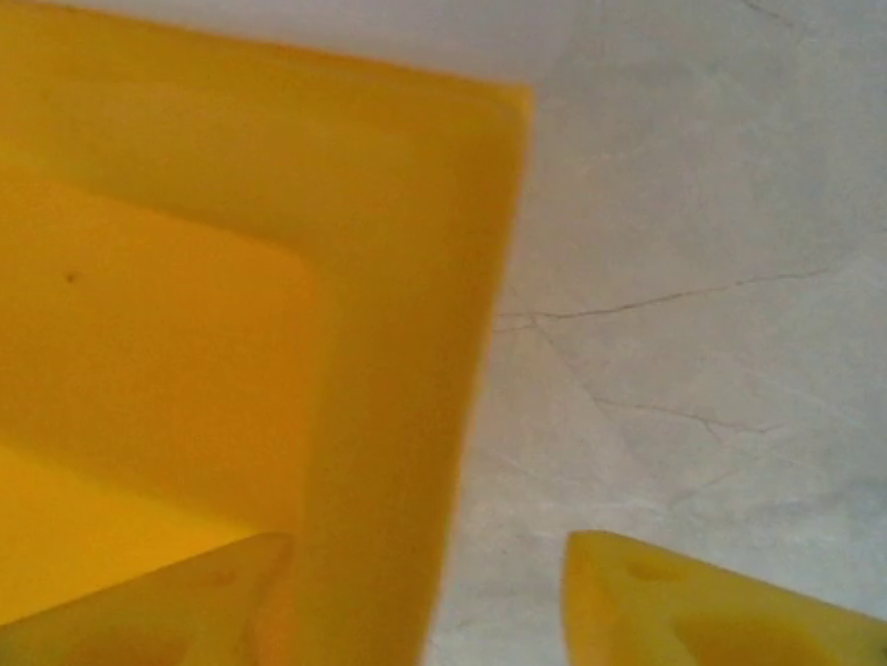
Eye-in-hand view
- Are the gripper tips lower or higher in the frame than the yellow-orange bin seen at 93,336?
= lower
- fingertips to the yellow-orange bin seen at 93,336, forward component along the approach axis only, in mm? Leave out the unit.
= 54
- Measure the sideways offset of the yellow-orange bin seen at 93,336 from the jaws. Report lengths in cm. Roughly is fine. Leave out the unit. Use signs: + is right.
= -6
